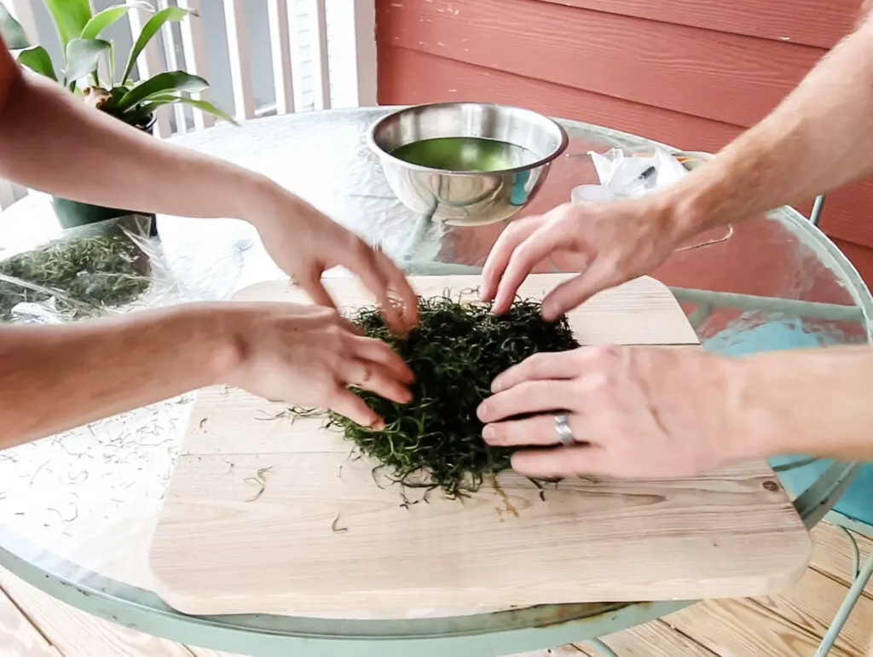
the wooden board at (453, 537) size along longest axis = 1.7 ft
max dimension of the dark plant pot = 0.5 ft
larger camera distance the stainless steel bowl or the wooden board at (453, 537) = the stainless steel bowl
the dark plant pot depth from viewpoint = 4.4 ft
